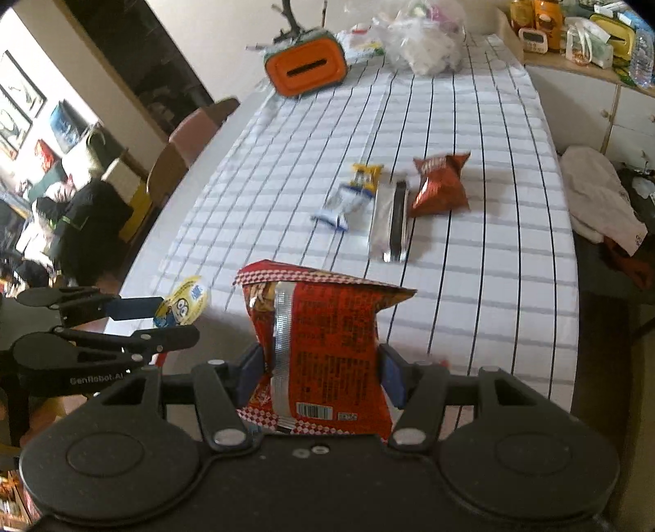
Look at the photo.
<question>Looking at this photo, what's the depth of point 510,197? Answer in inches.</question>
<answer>13.8</answer>
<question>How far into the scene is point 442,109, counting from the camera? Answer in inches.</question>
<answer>19.1</answer>
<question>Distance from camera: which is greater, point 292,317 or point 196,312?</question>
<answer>point 196,312</answer>
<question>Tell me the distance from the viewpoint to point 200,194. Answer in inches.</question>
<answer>24.1</answer>
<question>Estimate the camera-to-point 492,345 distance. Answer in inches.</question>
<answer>11.0</answer>
